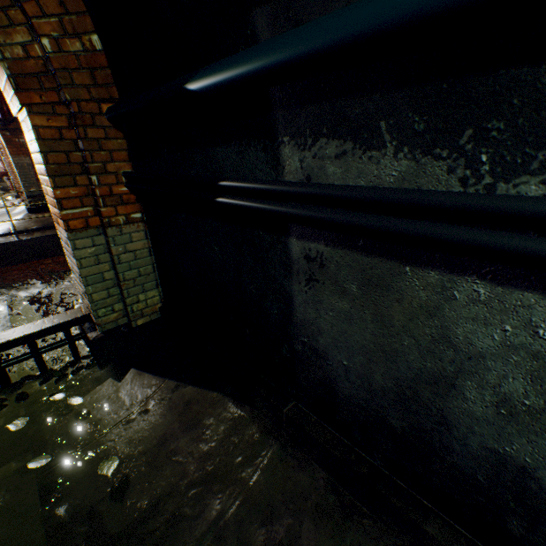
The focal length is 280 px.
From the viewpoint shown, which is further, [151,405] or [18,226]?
[18,226]

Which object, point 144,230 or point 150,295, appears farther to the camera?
point 150,295

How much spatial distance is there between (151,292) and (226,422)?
1671 millimetres

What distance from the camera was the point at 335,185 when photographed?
108cm

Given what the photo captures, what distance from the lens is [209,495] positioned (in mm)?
1839

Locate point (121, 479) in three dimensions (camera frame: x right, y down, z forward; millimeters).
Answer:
(-1091, 1487, 2042)

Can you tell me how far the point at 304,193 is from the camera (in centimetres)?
118

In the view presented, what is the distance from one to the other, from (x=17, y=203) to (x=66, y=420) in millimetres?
14381

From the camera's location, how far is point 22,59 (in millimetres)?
2110

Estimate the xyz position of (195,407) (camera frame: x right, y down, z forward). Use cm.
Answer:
(-64, 111, 234)

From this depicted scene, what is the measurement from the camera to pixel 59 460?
222 centimetres

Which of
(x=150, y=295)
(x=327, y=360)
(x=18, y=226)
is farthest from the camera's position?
(x=18, y=226)

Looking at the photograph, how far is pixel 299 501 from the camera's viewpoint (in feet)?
5.39

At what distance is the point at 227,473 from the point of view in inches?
75.0

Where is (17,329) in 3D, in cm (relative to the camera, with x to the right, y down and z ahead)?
(-255, 57, 284)

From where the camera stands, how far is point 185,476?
1.97m

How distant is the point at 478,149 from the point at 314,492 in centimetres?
187

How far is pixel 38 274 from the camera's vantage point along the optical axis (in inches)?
345

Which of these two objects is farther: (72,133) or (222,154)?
(72,133)

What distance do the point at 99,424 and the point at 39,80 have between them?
2821mm

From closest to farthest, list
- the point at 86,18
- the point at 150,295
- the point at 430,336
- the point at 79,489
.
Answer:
the point at 430,336 → the point at 79,489 → the point at 86,18 → the point at 150,295

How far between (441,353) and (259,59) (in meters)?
1.32

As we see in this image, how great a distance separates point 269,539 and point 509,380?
154cm
